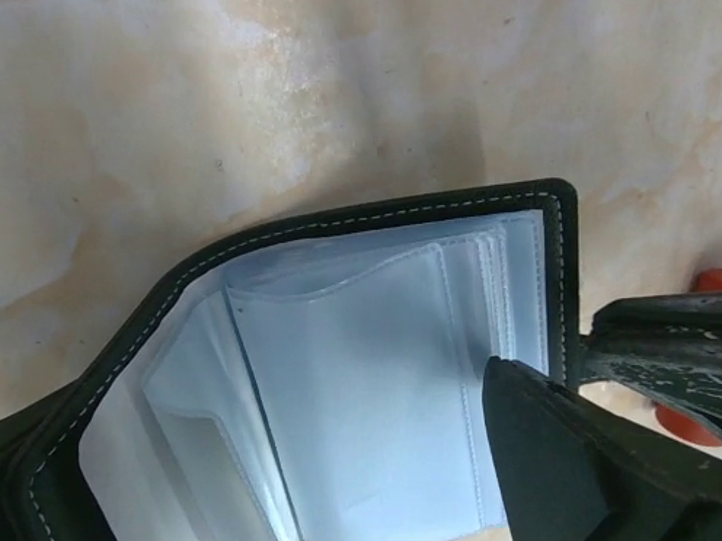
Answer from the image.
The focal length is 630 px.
From where this photo was taken, how far away is the spot at pixel (220, 354)? Report lengths in cm. 14.0 cm
From where this photo was taken, how far away is the spot at pixel (293, 205)? Report lengths in cm. 15.5 cm
From where this photo was taken, how far away is the spot at pixel (584, 530)? Report lengths in cm. 10.0 cm
From where this photo was taken, how far away is the spot at pixel (226, 239)? Report lengths in cm. 14.9 cm
From where this photo was taken, how far away is the spot at pixel (5, 34)? Report lengths in cm. 11.4 cm
From where this photo was taken, how far away is the spot at pixel (47, 421)? Report lengths in cm. 10.2 cm
